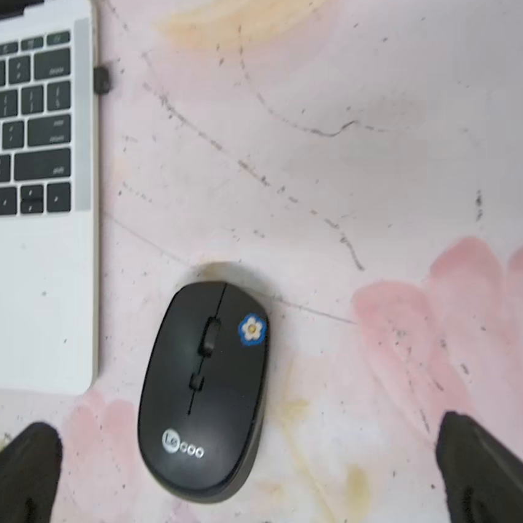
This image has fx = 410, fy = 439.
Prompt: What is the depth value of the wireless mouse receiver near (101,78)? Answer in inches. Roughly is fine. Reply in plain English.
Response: The wireless mouse receiver near (101,78) appears at a camera distance of 9 in.

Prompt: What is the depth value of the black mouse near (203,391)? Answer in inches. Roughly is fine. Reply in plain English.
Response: The black mouse near (203,391) appears at a camera distance of 7 in.

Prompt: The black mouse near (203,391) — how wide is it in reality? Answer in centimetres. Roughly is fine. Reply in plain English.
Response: Width-wise, the black mouse near (203,391) comes in at 6 cm.

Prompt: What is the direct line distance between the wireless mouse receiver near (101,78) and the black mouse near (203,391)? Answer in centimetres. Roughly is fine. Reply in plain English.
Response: Between the wireless mouse receiver near (101,78) and the black mouse near (203,391), the distance is 17 cm.

